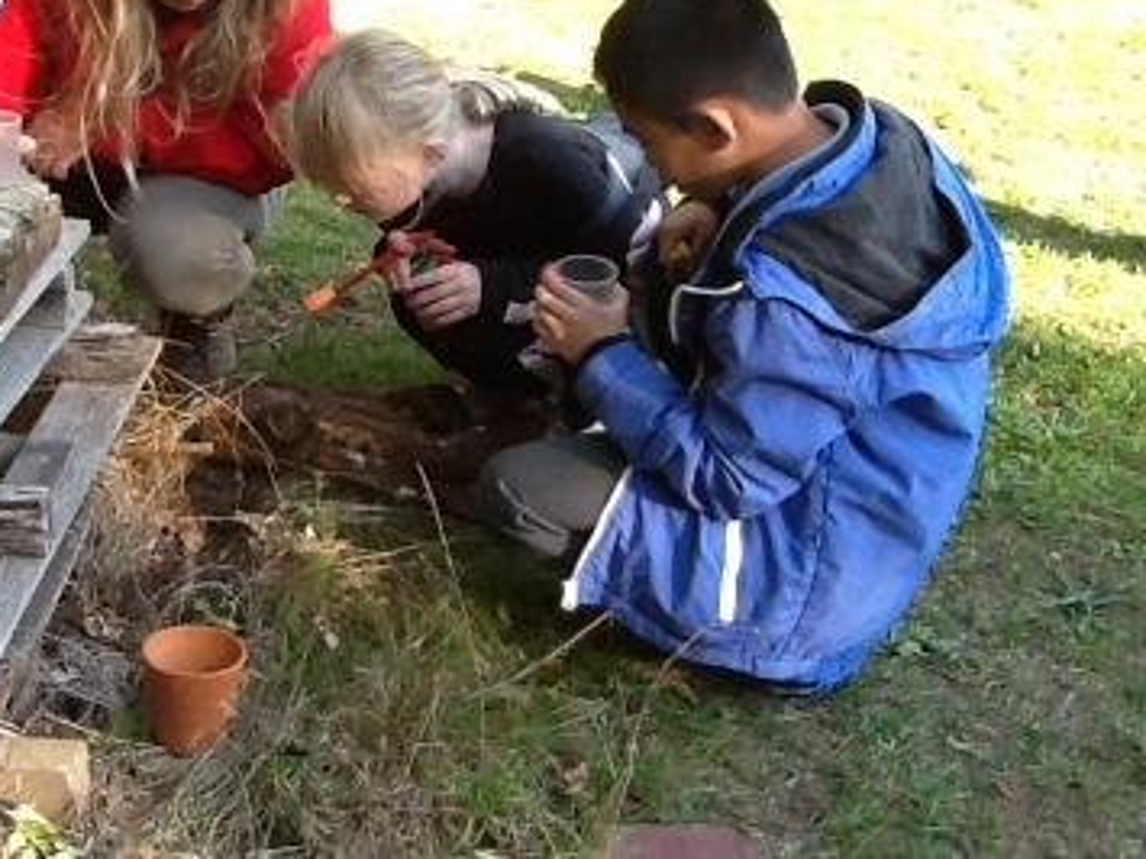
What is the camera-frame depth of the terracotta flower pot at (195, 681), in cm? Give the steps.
Opposite edges: (194, 623), (194, 753)
True size across the line of sight ~ 19.0 cm
Size in pixels = 753 - 623 = 130 px
Focal length ~ 1680 px
Distance from the camera = focal length * true size / size in pixels = 1680 * 19.0 / 130 = 245.5 cm
